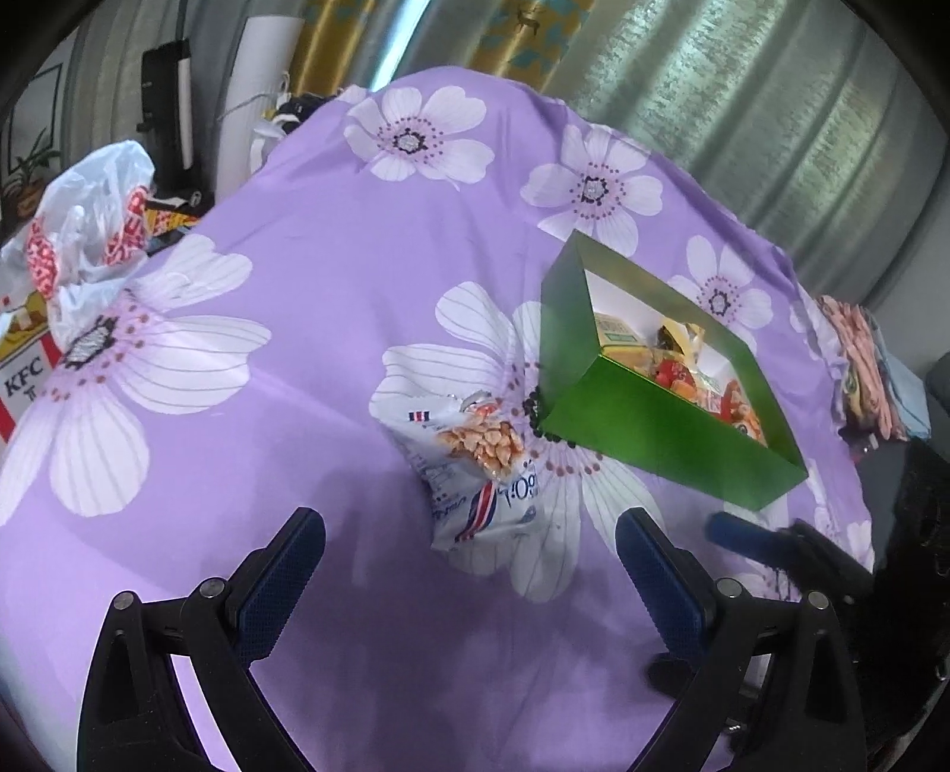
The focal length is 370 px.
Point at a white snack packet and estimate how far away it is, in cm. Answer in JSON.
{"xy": [427, 427], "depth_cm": 16.8}
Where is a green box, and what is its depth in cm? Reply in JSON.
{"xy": [595, 403], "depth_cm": 19.1}
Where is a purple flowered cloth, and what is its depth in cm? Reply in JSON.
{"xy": [384, 258], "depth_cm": 25.0}
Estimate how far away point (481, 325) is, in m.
0.240
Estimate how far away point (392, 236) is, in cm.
26.8
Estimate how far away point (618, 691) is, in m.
0.122
